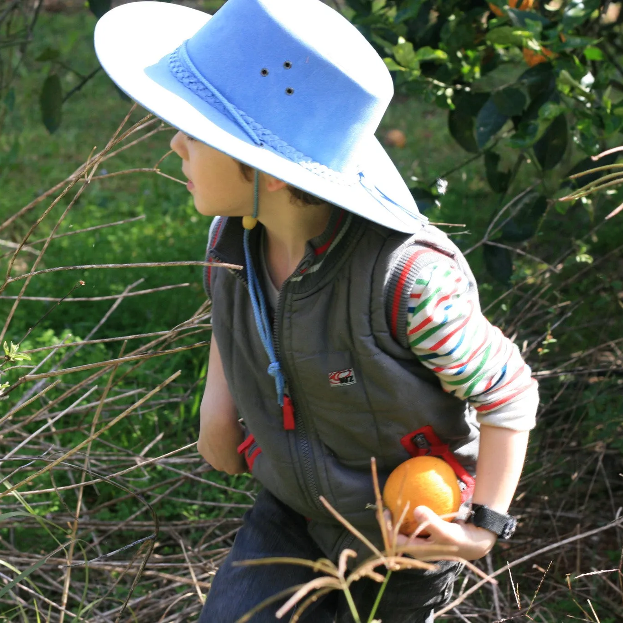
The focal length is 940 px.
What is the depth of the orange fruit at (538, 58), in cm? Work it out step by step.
Edge pixels: (522, 56), (554, 54)
Real size: about 7.4 cm
Size in the image = sqrt((554 - 522)^2 + (56 - 54)^2) = 32 px
Distance from the camera = focal length * real size / size in the image = 940 * 7.4 / 32 = 217.4 cm
